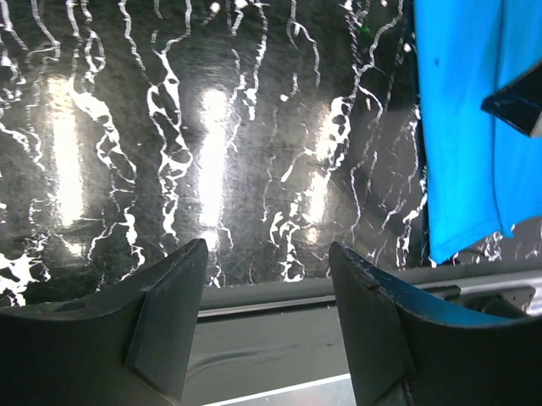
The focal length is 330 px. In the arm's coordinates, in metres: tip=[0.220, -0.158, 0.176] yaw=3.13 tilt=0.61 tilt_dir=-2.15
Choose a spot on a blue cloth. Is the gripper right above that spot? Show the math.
Blue cloth: pixel (477, 46)
Spot straight below the gripper: (204, 164)
Gap right in the image: about 0.288 m
Gap up in the image: about 0.108 m
Image right, in the arm's axes = (cos(yaw), sin(yaw)) = (cos(3.13), sin(3.13)) = (-1.000, 0.012)
Image up, in the arm's axes = (-sin(yaw), cos(yaw)) = (-0.012, -1.000)
Move = gap right * image right + gap up * image up = 0.288 * (-1.000, 0.012) + 0.108 * (-0.012, -1.000) = (-0.289, -0.105) m
Goal = tip + move = (0.220, -0.158) + (-0.289, -0.105) = (-0.069, -0.263) m
Distance to move = sqrt((-0.289)^2 + (-0.105)^2) = 0.307 m
Lined up (within 0.02 m)? 0.307 >= 0.02, so no
